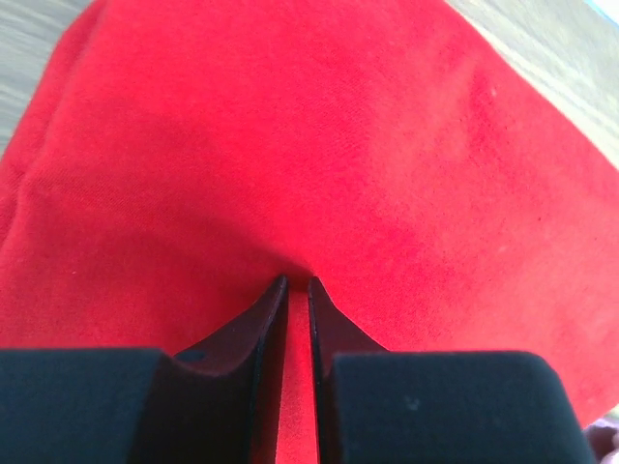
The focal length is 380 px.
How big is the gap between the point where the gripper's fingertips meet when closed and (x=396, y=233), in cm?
4.5

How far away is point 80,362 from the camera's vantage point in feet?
0.11

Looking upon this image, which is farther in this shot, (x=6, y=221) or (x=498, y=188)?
(x=498, y=188)

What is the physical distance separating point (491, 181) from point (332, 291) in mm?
80

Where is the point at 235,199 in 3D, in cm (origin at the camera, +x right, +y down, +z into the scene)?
(-2.7, -1.3, 13.5)

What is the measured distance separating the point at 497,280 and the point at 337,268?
0.07m

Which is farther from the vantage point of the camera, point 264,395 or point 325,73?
point 325,73

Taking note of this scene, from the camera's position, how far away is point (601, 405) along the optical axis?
20.1cm

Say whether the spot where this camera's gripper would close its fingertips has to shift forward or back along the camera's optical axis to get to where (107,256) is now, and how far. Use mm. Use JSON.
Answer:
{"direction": "back", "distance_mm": 23}

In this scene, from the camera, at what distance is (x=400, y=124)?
0.471 ft

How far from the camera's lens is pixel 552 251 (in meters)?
0.17

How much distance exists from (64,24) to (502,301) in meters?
0.20

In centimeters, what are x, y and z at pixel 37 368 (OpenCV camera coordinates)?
(-2.4, 1.2, 3.3)

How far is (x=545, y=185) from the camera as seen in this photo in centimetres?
16.2

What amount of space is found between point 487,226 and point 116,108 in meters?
0.15

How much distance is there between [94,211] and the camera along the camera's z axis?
0.12 m

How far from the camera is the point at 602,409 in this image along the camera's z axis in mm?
202

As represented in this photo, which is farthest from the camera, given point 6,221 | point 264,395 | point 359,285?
point 359,285

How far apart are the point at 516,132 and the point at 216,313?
0.461 feet

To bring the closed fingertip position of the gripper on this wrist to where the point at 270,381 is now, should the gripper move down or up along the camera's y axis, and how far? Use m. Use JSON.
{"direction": "down", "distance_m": 0.019}

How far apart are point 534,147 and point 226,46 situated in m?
0.13

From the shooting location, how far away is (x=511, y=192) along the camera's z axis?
0.523ft

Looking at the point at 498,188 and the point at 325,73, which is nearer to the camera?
the point at 325,73

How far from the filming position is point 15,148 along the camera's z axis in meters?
0.12

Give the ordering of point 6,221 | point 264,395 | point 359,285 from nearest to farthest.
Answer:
1. point 264,395
2. point 6,221
3. point 359,285

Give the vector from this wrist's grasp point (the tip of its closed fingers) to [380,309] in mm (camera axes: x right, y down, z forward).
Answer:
(35, 11, 7)

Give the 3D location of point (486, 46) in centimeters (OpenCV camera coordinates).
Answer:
(6.8, -7.4, 14.7)
